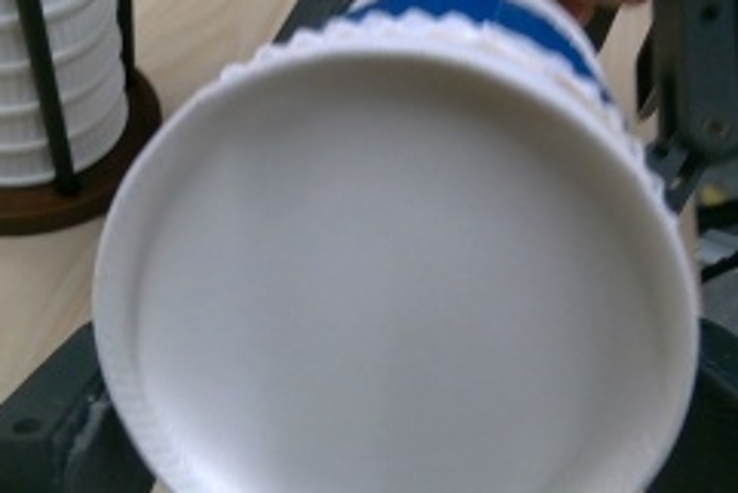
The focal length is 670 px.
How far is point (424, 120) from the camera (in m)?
0.063
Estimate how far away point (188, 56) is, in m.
0.311
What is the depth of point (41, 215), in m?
0.229
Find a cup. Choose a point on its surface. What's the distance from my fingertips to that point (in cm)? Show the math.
Where the fingertips would meet: at (385, 347), depth ≈ 11.4 cm
Cup: at (396, 310), depth ≈ 7.1 cm
Ahead = object depth − fingertip depth = 7.1 − 11.4 = -4.3 cm
Right of the fingertips ≈ -0.2 cm
Down from the fingertips ≈ -0.7 cm
Total distance = √(ahead² + right² + down²) = √((-4.3)² + (-0.2)² + (-0.7)²) = 4.4 cm
